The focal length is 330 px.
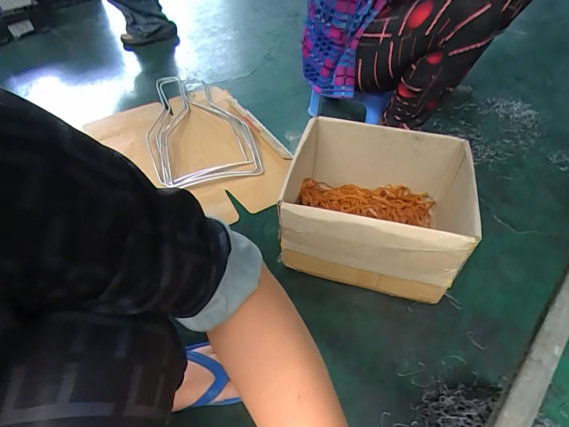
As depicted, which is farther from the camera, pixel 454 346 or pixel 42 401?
pixel 454 346

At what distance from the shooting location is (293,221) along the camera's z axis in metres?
0.55

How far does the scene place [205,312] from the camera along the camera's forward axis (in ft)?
0.82

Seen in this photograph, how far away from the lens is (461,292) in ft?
2.12

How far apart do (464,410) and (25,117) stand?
1.902 feet

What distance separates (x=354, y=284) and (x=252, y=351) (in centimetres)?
43.7

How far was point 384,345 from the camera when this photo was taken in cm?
58.0

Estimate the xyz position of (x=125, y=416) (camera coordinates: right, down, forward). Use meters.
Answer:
(-0.090, 0.115, 0.187)

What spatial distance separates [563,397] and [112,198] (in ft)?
2.33

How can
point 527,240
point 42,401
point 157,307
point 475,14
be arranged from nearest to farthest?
1. point 42,401
2. point 157,307
3. point 475,14
4. point 527,240

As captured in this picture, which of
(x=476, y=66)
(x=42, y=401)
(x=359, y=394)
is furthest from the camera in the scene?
(x=476, y=66)

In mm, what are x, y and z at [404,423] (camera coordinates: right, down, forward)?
(183, 320, 504)

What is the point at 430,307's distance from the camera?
0.63 m

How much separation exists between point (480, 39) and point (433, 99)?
155 millimetres

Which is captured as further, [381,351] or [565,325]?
[381,351]

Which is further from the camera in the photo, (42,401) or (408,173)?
(408,173)

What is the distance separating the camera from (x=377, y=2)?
0.71 m

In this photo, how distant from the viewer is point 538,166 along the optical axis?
92.2cm

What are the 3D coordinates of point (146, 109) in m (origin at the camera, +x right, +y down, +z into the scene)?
(-0.447, -0.338, 1.071)

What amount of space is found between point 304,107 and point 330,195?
0.47 metres

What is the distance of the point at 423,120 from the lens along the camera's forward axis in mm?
845

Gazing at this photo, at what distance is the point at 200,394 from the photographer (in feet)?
1.57

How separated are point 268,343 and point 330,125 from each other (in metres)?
0.55
